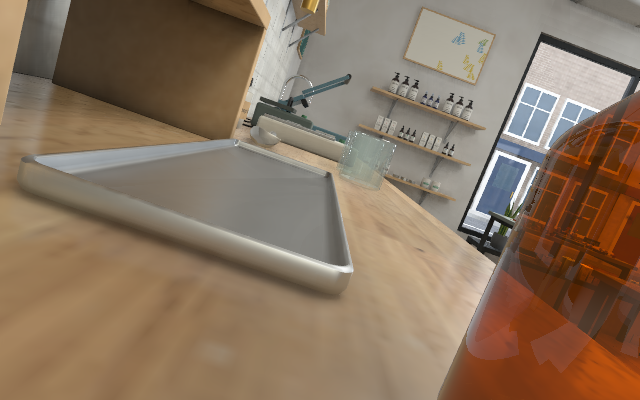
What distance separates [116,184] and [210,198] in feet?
0.181

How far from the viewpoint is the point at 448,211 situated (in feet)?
13.190

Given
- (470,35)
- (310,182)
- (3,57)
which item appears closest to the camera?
(3,57)

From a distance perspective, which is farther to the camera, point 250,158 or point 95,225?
point 250,158

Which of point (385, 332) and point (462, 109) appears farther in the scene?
point (462, 109)

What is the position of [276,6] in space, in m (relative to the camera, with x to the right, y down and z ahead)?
(-0.207, -0.919, 1.926)

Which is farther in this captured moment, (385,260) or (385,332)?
(385,260)

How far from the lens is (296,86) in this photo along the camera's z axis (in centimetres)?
383.1

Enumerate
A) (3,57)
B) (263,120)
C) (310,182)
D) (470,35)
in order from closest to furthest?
(3,57) → (310,182) → (263,120) → (470,35)

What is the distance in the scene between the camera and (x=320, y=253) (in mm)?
219

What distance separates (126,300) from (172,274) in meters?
0.026

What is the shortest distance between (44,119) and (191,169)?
4.97 inches

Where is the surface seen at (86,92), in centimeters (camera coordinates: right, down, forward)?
(-32.8, -15.1, 57.0)

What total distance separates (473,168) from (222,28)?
376.4 cm

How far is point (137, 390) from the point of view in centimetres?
8.8

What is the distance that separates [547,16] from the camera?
3.709m

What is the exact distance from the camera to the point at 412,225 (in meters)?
0.463

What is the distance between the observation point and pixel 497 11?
370.6 cm

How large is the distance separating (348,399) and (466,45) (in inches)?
162.99

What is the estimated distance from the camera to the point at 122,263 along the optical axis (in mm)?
140

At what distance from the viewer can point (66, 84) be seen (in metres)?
0.568

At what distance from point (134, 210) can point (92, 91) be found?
0.494 m

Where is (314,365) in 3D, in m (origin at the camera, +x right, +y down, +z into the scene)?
(-0.002, 0.049, 0.121)
